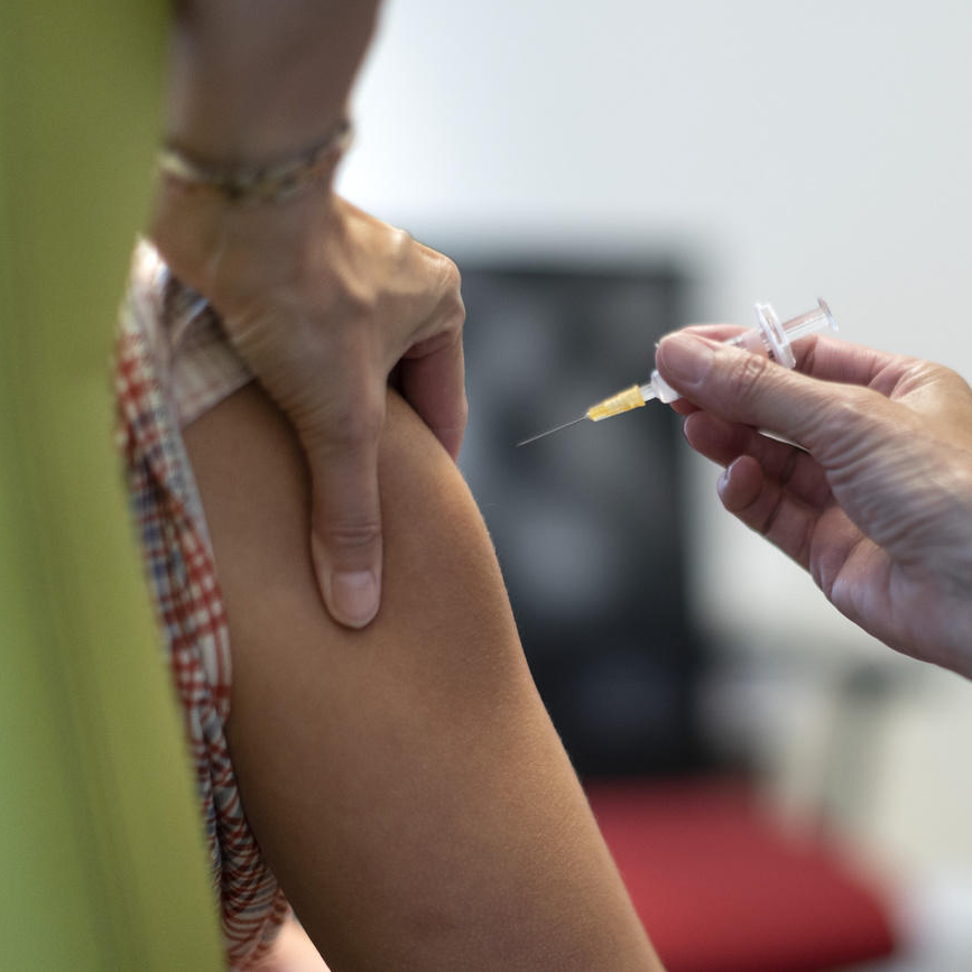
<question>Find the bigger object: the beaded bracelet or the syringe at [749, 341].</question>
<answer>the syringe</answer>
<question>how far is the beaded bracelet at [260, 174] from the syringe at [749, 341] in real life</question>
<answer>27.6 centimetres</answer>
